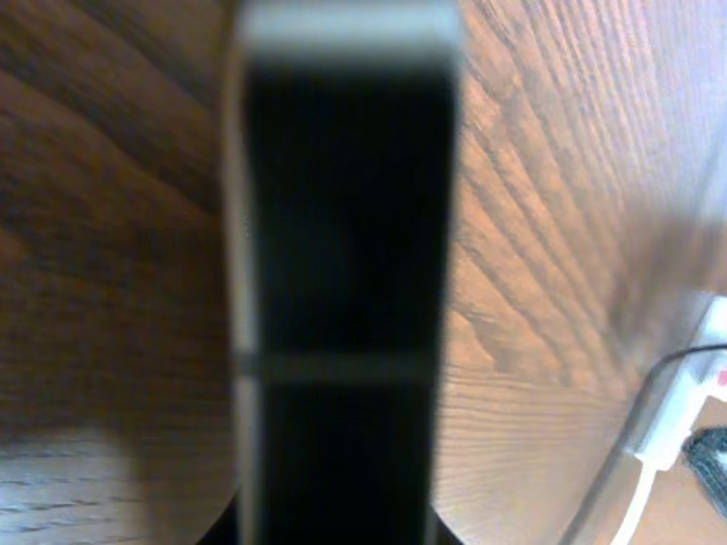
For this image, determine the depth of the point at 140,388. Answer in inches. 3.2 inches
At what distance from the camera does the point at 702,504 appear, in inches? 29.7 inches
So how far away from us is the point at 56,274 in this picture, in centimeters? 6.7 centimeters
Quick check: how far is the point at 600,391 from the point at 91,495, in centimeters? 32.5 centimeters
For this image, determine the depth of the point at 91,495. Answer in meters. 0.082 meters
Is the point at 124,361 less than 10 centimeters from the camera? yes
